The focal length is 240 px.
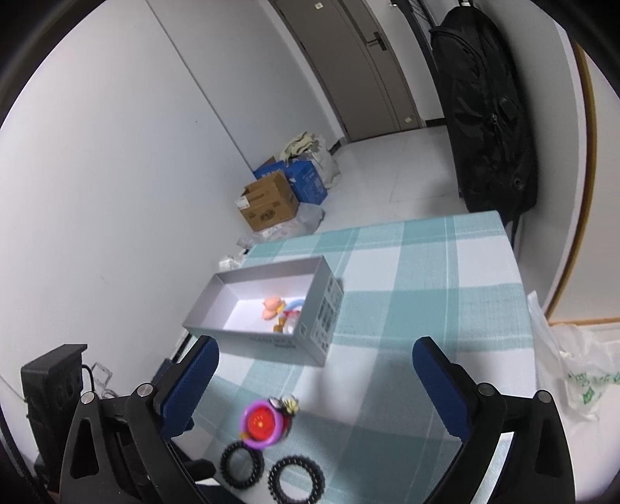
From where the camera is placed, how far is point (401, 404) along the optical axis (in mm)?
161

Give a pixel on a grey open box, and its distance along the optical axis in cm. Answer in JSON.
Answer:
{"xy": [310, 333], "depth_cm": 20.7}

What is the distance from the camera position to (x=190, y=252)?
103.9 centimetres

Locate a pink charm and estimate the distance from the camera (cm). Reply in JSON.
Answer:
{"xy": [272, 306], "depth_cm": 29.5}

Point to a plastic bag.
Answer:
[574,380]

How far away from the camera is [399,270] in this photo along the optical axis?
0.271 meters

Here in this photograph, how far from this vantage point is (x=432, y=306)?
21.4 cm

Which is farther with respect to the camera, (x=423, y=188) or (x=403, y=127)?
(x=403, y=127)

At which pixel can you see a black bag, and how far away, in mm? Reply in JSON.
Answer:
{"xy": [488, 116], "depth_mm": 247}

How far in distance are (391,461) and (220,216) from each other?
4.163ft

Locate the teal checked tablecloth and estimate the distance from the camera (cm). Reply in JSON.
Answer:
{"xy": [419, 295], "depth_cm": 23.2}

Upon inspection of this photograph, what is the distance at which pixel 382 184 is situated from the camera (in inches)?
53.67

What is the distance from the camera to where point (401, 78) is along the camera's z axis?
5.267 ft

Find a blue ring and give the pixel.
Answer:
[295,302]

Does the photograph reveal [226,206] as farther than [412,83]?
No

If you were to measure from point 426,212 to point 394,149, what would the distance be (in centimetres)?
106.0

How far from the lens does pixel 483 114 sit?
0.252m

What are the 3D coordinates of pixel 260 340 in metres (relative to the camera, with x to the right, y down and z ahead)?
(-0.052, 0.066, 0.211)

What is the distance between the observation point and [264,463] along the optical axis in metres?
0.161

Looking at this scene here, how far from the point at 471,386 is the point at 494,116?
1.321 ft

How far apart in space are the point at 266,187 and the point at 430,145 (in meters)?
1.337

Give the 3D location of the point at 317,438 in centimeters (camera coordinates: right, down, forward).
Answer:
(0.1, 14.5, 16.7)

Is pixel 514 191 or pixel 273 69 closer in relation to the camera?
pixel 514 191
